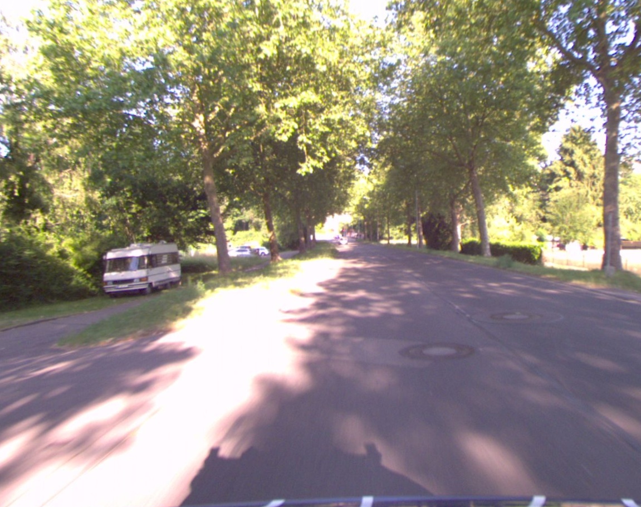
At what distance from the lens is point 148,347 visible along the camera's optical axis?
31.6 ft

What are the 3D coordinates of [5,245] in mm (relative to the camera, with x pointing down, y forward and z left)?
(-341, 21803, 12493)

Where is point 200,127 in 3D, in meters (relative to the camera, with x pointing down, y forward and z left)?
(-5.44, 22.44, 5.01)

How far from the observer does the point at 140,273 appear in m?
26.4

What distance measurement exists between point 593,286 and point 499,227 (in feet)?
149

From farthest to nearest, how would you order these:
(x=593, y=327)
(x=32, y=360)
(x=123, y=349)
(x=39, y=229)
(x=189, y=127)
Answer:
(x=39, y=229) → (x=189, y=127) → (x=32, y=360) → (x=123, y=349) → (x=593, y=327)

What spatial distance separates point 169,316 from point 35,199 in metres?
20.0

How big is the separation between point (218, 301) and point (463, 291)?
21.5 feet

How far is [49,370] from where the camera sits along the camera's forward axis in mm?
9026

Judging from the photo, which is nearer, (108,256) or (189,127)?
(189,127)

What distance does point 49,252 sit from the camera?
84.8 ft

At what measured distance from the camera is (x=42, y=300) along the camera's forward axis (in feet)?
83.7

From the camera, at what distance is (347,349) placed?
7600 mm

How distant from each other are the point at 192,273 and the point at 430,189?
23.8 m

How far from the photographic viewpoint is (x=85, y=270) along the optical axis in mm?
28458

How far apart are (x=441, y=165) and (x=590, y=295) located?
25.5 m

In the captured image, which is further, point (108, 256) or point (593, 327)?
point (108, 256)

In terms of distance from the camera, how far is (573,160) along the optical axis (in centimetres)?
6369

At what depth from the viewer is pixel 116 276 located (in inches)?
1042

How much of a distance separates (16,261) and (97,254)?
5361mm

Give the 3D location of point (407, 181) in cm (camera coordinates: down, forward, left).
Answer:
(-708, 4891, -886)

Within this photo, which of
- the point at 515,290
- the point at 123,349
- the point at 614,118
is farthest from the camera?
the point at 614,118

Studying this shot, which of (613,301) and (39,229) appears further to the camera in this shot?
(39,229)
